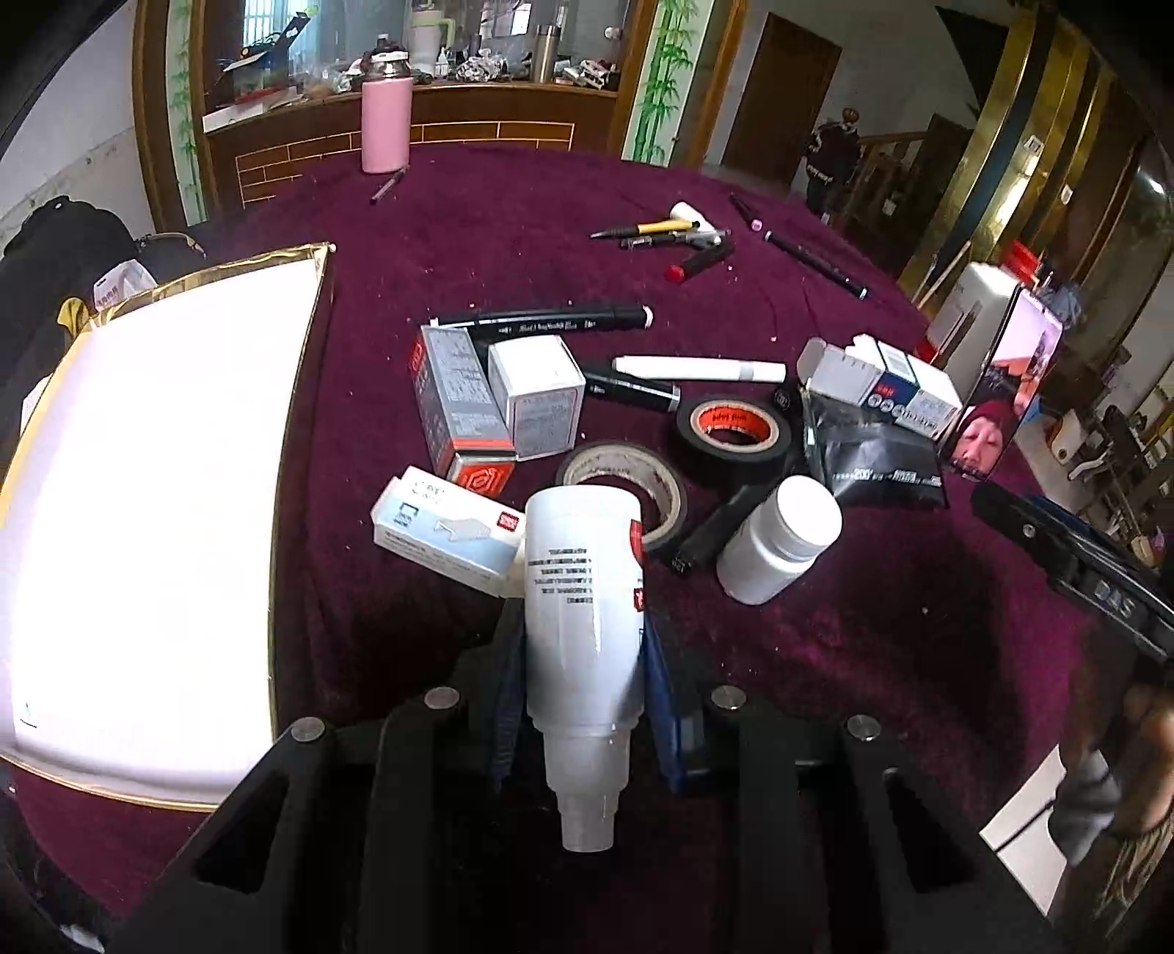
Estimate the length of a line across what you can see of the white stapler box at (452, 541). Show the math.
True span ≈ 3.4 cm
Endpoints: (439, 573), (473, 492)
Span in the image = √((473 - 439)² + (573 - 492)²) = 88 px
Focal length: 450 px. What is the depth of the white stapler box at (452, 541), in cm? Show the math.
Depth = focal length · true span / span in the image = 450 · 3.4 / 88 = 17.4 cm
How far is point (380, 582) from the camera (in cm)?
16.4
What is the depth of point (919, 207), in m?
2.051
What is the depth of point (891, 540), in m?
0.226
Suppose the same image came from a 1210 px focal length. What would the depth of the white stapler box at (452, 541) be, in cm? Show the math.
Depth = focal length · true span / span in the image = 1210 · 3.4 / 88 = 46.8 cm
